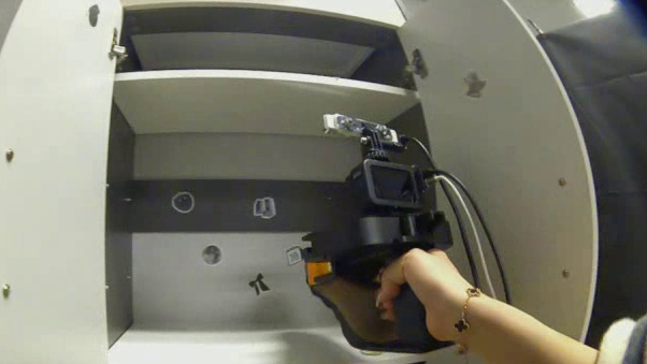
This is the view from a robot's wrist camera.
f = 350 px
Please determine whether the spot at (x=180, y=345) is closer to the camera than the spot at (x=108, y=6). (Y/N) N.
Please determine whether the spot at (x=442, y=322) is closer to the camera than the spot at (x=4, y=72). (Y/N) N.
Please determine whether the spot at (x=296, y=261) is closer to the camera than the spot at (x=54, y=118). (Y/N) N.
